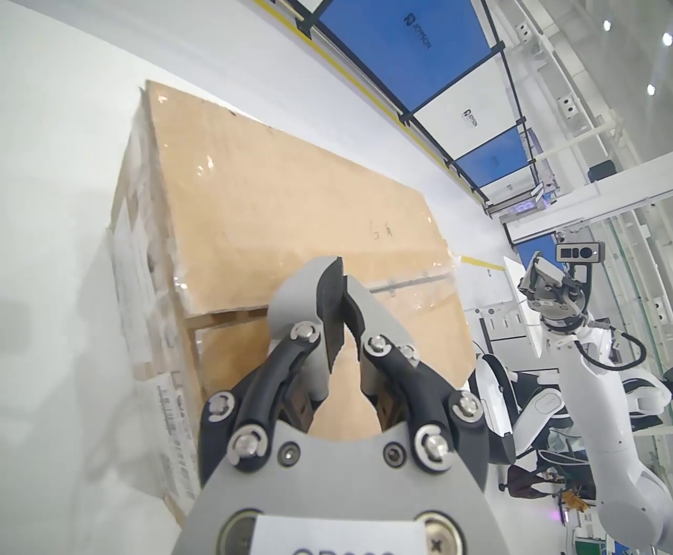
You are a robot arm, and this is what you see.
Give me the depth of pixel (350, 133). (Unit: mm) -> 1937 millimeters, roughly.
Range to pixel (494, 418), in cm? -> Estimated at 156.5 centimeters.
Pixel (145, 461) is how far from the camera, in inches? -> About 7.5 inches.
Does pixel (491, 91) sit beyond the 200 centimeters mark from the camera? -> yes
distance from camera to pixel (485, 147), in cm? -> Pixel (485, 147) sits about 348.2 centimeters away.
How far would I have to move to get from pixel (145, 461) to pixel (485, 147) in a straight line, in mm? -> approx 4436 millimeters
